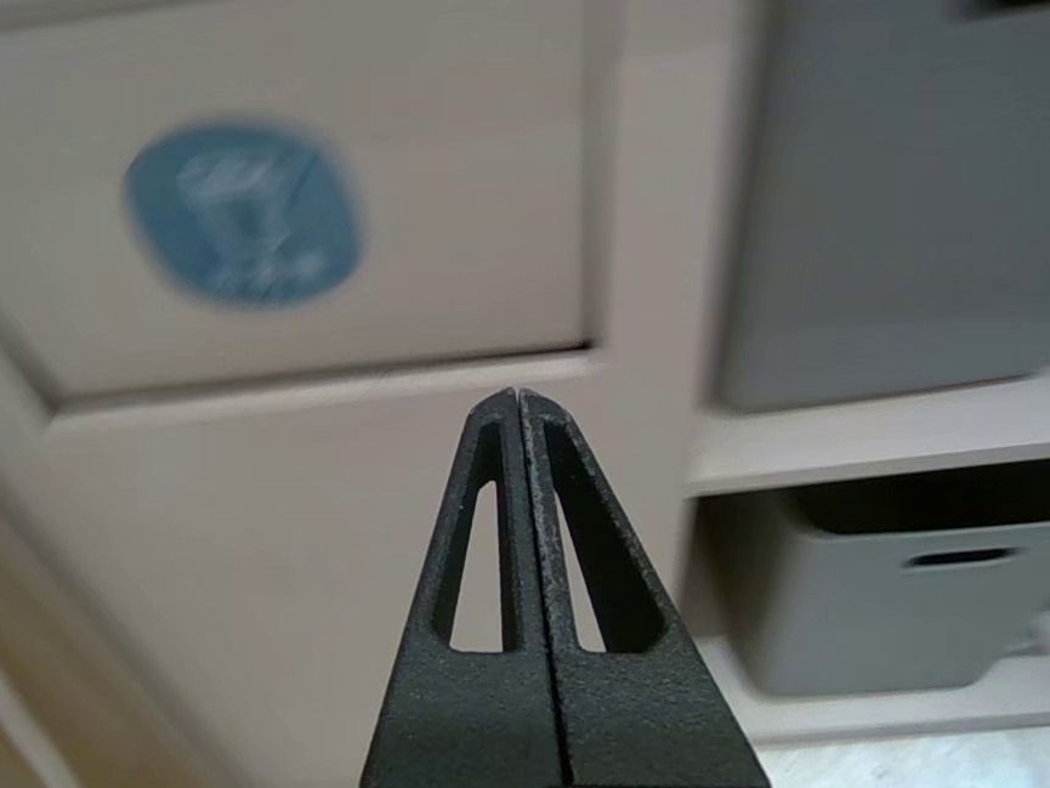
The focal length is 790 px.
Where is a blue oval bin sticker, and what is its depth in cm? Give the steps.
Location: (240, 213)
Opposite edges: (205, 123), (285, 305)
Size in pixels = sqrt((285 - 205)**2 + (305 - 123)**2) = 199 px
Actual size ~ 9.2 cm
Distance = focal length * actual size / size in pixels = 790 * 9.2 / 199 = 36.5 cm
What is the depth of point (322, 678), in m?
0.627
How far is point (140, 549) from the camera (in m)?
0.499
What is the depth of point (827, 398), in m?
0.511
